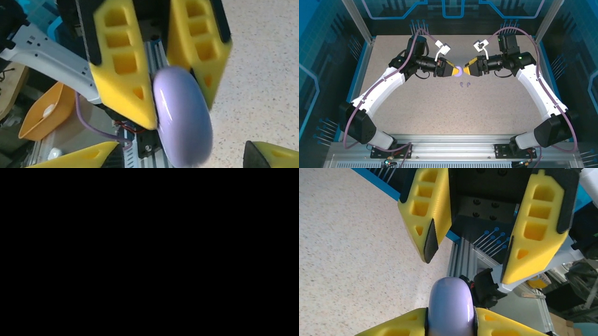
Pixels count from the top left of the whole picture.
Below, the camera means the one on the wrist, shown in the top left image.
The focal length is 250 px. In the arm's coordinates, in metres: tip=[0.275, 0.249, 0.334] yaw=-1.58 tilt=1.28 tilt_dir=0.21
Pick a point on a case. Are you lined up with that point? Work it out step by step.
Case: at (182, 119)
Going straight down, the gripper lands at: (201, 163)
Offset right in the picture ≈ 0.001 m
Offset up in the picture ≈ 0.013 m
Picture right, in the arm's axes = (cos(yaw), sin(yaw)) = (cos(-1.58), sin(-1.58)) = (-0.009, -1.000)
Picture up, in the arm's axes = (-sin(yaw), cos(yaw)) = (1.000, -0.009)
Move = offset right × picture right + offset up × picture up = 0.001 × (-0.009, -1.000) + 0.013 × (1.000, -0.009) = (0.013, -0.001) m
New position = tip + move = (0.275, 0.249) + (0.013, -0.001) = (0.288, 0.248) m
Distance to move = √(0.013² + (-0.001)²) = 0.013 m
Lined up (within 0.02 m)? 0.013 < 0.02, so yes
